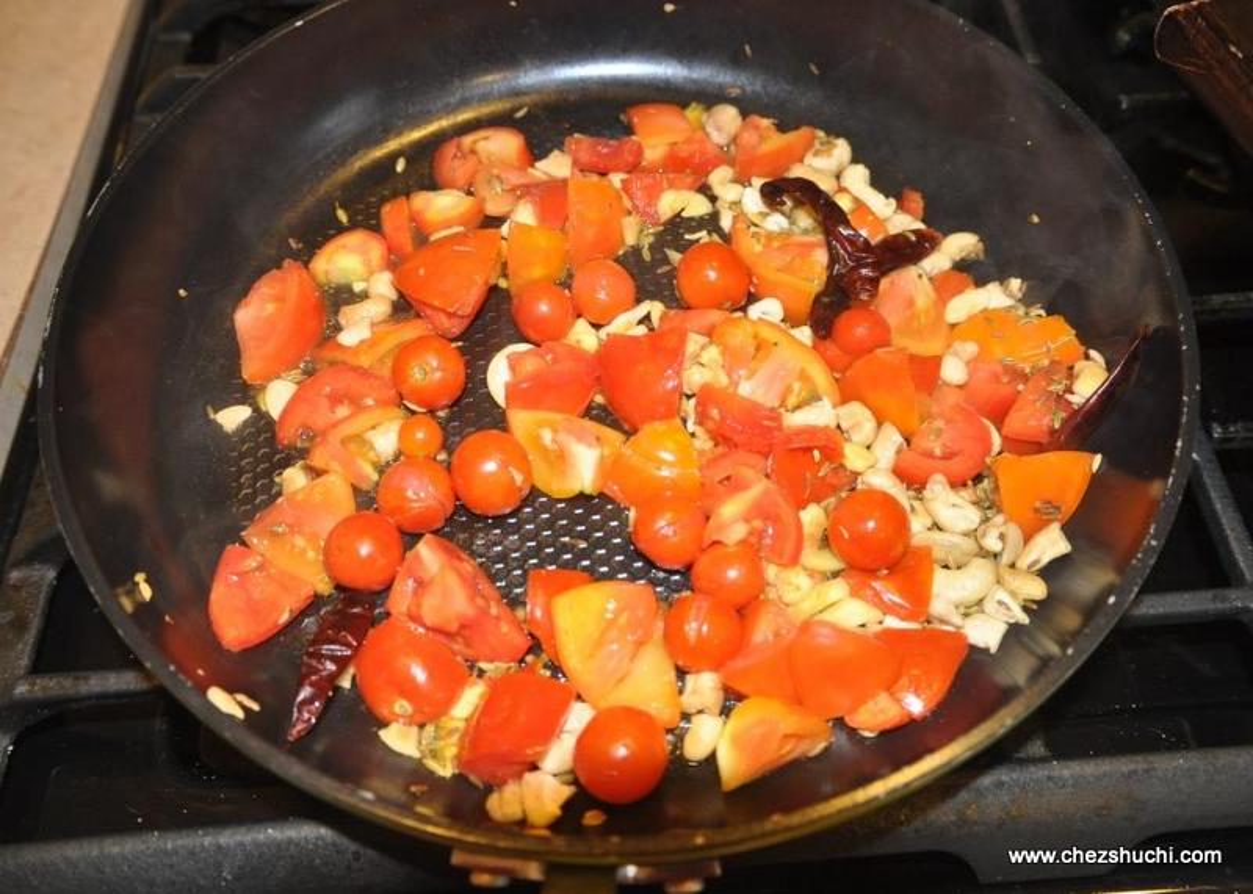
### open gripper how much for the cherry tomato near (408,674)? In centimeters, please. Reply in plain English.
About 2.7 cm, judging by the image.

### the red cherry tomato near (621,755) how wide
In centimeters, please. Reply in plain English.
I'd say 2.4 cm.

### Compute the depth of the cherry tomato near (408,674) in camera coordinates. In centimeters, please. Reply in plain English.
That's 43.2 cm.

### Please give distance of the red cherry tomato near (621,755) from the cherry tomato near (408,674). In centimeters, please. Reply in plain English.
About 5.9 cm.

